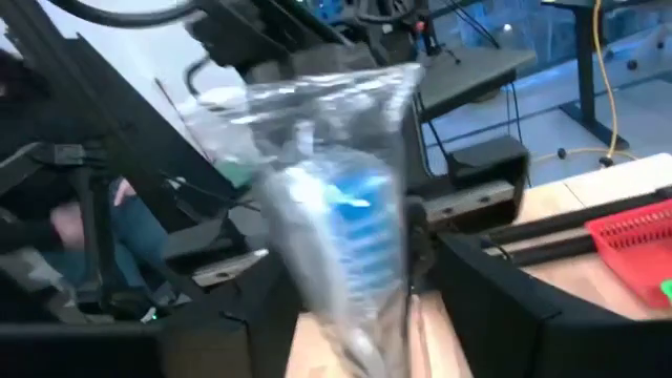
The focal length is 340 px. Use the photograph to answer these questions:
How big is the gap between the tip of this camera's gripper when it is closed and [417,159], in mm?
375

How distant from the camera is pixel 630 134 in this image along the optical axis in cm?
197.3

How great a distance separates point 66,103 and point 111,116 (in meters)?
0.049

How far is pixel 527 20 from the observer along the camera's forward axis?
9.879 feet

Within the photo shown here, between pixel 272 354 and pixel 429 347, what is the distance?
1.415ft

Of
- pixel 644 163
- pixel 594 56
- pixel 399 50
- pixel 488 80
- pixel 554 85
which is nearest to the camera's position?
pixel 399 50

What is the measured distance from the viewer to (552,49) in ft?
10.038

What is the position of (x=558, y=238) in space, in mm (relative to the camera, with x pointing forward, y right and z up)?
(502, 322, -74)

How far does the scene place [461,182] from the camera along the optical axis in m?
0.173

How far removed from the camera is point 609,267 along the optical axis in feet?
1.453

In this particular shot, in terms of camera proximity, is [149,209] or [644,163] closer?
[149,209]

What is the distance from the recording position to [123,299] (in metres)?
0.628

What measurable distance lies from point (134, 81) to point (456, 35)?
3.145m

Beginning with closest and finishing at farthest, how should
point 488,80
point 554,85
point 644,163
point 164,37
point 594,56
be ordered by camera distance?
1. point 644,163
2. point 488,80
3. point 594,56
4. point 554,85
5. point 164,37

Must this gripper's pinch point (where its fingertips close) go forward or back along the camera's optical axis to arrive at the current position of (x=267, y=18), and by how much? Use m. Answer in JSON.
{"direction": "forward", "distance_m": 0.068}

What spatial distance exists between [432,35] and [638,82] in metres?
2.209

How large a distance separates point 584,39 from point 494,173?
7.384ft

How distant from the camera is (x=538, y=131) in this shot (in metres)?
2.385

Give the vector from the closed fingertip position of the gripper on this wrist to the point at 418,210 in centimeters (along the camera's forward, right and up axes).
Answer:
(4.7, 2.5, 0.9)

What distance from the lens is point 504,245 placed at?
0.531 meters

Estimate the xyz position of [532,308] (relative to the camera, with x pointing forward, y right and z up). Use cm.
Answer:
(6.2, 3.5, -2.2)

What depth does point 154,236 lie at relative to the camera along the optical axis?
3.766ft

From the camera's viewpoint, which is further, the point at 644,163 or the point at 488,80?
the point at 488,80

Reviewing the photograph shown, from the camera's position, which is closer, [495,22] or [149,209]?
[149,209]

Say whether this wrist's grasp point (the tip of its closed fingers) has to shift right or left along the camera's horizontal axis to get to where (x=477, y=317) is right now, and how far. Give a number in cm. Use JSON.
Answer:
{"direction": "right", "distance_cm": 2.2}

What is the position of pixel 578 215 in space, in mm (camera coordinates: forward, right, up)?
(512, 360, -41)

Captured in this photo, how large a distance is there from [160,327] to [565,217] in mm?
605
